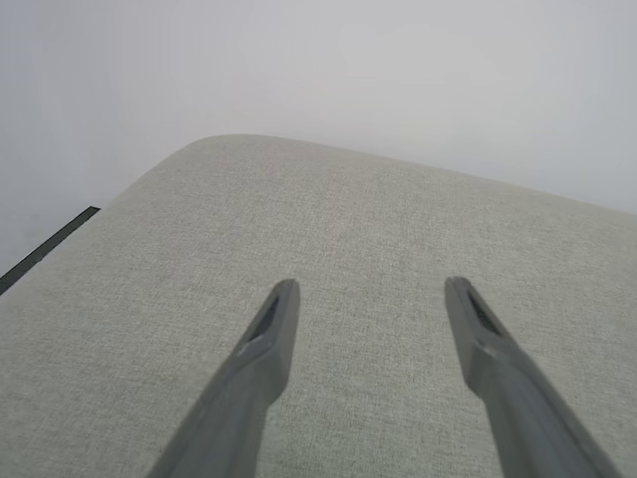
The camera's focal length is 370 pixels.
I need to know which is nearer the camera, the spot at 286,324 or the spot at 417,411. spot at 286,324
Camera distance of the spot at 470,434 in inches? 6.9
depth of the spot at 131,307
Give it in inches. 9.4
Looking at this photo, what's the depth of the spot at 388,447 in inches? 6.9
Looking at this photo, what's the depth of the spot at 545,43 in inches? 16.2
please estimate depth for the spot at 191,117
Give it in inches. 23.2
